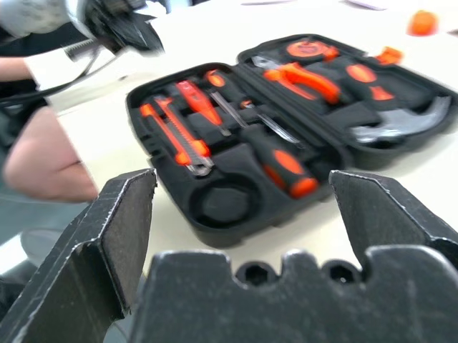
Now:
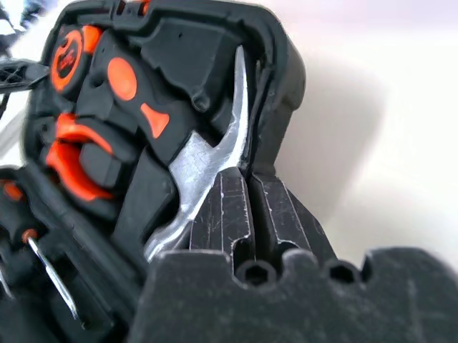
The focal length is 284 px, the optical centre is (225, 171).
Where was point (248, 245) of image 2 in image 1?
on the gripper
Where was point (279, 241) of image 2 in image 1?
on the gripper
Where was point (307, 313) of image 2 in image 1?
on the gripper
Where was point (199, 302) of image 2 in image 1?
on the gripper
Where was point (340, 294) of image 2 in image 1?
on the gripper
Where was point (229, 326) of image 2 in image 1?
on the gripper
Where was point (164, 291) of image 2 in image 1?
on the gripper
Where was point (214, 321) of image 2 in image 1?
on the gripper
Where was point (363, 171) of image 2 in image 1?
out of view
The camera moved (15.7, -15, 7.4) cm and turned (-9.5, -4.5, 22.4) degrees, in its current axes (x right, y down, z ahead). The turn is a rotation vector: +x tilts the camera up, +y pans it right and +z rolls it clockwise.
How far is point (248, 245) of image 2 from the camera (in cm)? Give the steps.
Match in image 1: it moves with the camera, so can't triangulate
Estimated depth ~ 6.1 cm
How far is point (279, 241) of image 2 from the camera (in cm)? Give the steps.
Match in image 1: it moves with the camera, so can't triangulate
Estimated depth ~ 6.2 cm
